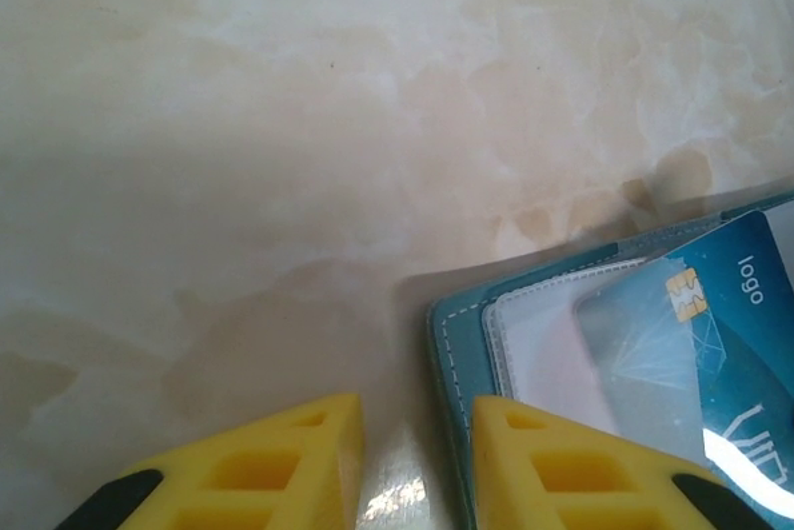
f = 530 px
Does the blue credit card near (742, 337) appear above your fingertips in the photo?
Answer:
Yes.
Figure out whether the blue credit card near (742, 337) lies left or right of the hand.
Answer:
Right.
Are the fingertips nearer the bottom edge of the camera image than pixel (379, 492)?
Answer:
No.
